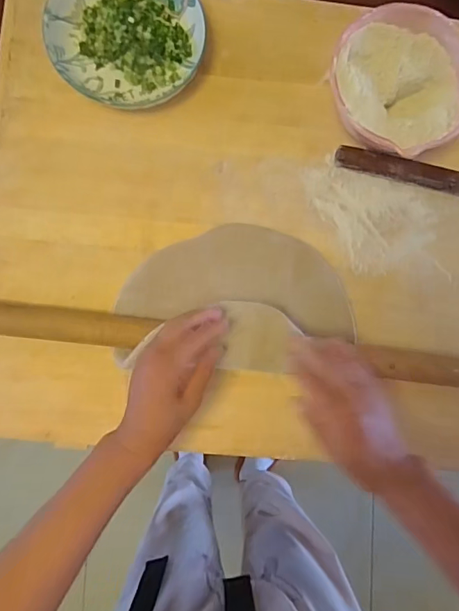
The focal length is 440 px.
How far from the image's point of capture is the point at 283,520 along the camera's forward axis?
0.83 m

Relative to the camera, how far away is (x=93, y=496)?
0.40 meters

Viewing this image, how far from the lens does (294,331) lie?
460 millimetres

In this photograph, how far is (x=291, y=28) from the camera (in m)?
0.52

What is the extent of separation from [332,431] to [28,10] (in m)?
0.58

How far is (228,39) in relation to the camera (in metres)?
0.52

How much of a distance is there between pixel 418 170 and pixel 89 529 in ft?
1.59

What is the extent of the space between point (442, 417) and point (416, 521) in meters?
0.14

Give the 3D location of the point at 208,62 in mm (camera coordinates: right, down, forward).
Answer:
(-24, -294, 521)

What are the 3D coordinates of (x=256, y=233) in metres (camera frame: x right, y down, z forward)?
(0.032, -0.083, 0.499)

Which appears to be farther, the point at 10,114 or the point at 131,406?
the point at 10,114

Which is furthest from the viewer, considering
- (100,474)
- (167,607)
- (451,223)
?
(167,607)

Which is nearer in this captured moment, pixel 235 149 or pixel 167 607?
pixel 235 149

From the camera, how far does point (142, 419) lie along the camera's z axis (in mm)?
413

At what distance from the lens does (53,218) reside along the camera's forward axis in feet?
1.72

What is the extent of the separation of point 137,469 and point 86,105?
40.8 cm

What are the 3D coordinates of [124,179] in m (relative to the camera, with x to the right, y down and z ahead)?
(-0.121, -0.148, 0.522)

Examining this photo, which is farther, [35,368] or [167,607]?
[167,607]

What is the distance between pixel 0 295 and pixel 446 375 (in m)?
0.50

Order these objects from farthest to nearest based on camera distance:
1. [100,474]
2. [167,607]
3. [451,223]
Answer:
[167,607], [451,223], [100,474]

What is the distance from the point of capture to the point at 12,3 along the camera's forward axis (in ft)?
1.72

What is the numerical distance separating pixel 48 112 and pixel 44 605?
0.48 metres

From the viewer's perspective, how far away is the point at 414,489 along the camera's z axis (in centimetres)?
38.9
